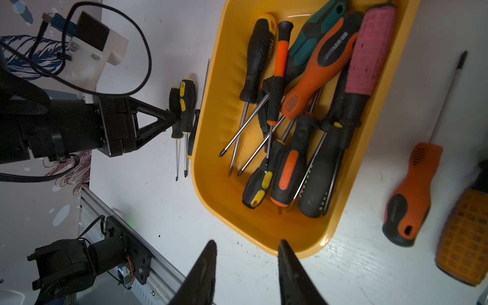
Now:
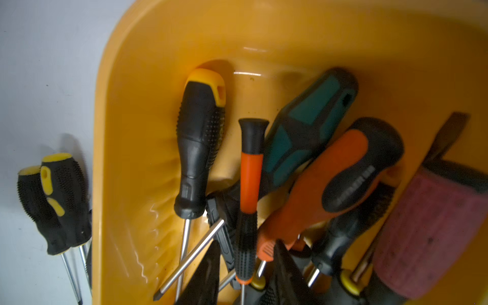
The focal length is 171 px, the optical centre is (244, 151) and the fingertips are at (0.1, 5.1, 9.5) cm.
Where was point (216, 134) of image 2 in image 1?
[267, 47]
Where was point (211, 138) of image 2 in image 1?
[264, 49]
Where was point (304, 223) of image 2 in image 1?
[309, 80]
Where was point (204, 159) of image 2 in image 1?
[260, 62]
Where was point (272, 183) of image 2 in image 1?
[294, 62]
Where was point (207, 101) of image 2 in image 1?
[264, 27]
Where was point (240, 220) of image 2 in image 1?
[273, 79]
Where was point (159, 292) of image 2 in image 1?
[224, 149]
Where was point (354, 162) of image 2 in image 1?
[336, 32]
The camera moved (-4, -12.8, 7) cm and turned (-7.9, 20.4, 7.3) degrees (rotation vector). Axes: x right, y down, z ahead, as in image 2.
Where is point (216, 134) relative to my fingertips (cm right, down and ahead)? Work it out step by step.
In image 1: (267, 47)
Lens distortion: small, but non-square pixels can throw off triangulation
Depth ≈ 10.9 cm
Right of the camera = (x − centre x) × depth / focal length = (216 − 244) × 10.9 / 171 = -1.8 cm
Down from the camera = (y − centre y) × depth / focal length = (134 − 151) × 10.9 / 171 = -1.1 cm
Offset = (right, down, depth) − fingertips = (-1.8, -1.1, 10.9) − (0.1, 5.1, 9.5) = (-1.9, -6.2, 1.4) cm
Between the fingers? no
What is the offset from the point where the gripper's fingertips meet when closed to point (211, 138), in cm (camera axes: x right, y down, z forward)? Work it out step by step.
In image 1: (264, 49)
Lens distortion: small, but non-square pixels can throw off triangulation
Depth ≈ 10.7 cm
Right of the camera = (x − centre x) × depth / focal length = (211 − 244) × 10.7 / 171 = -2.1 cm
Down from the camera = (y − centre y) × depth / focal length = (138 − 151) × 10.7 / 171 = -0.8 cm
Offset = (right, down, depth) − fingertips = (-2.1, -0.8, 10.7) − (0.1, 5.1, 9.5) = (-2.2, -5.9, 1.2) cm
Between the fingers? no
